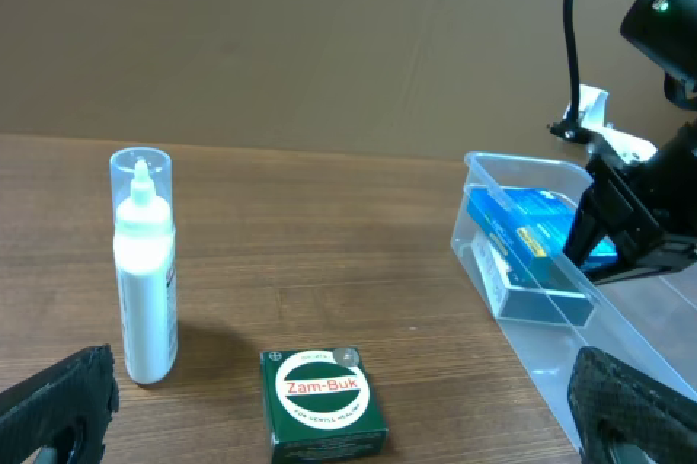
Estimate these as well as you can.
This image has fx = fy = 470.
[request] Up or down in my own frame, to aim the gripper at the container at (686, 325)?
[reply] Shift down.
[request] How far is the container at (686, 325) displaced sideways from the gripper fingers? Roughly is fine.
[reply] Roughly 10 in right for the container at (686, 325).
